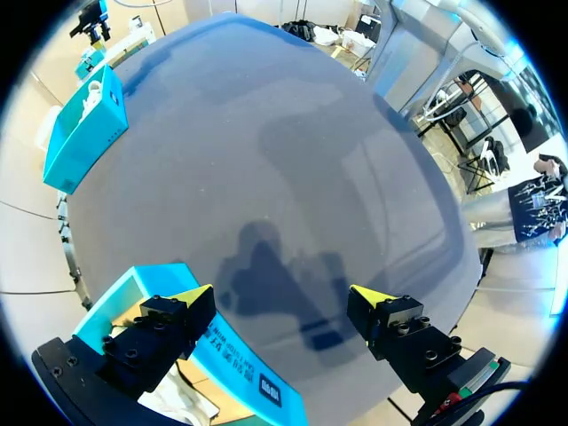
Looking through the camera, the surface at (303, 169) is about 0.345 metres away.
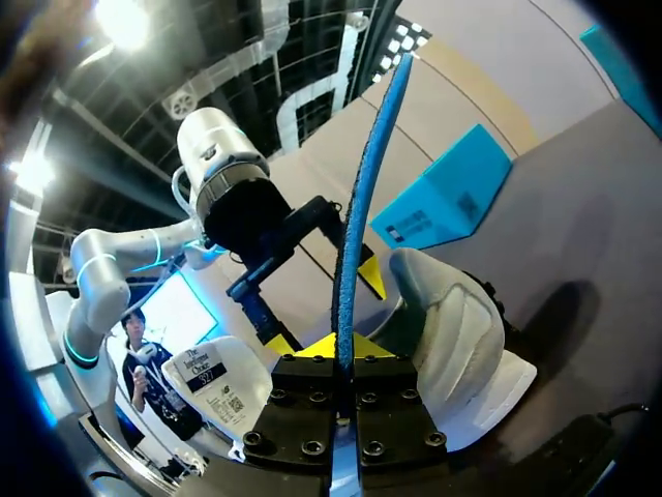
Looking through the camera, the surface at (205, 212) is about 0.130 metres away.
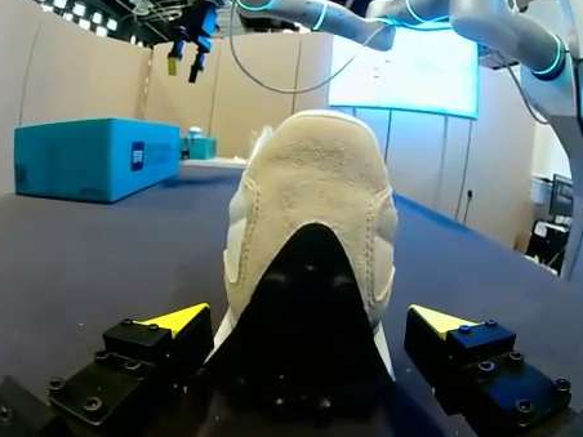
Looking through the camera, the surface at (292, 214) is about 0.085 metres away.
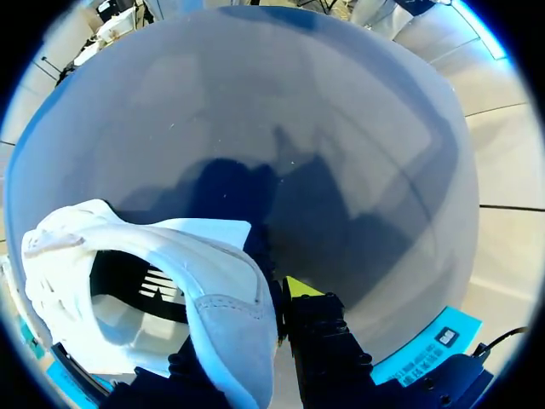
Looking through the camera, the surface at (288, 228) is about 0.156 metres away.
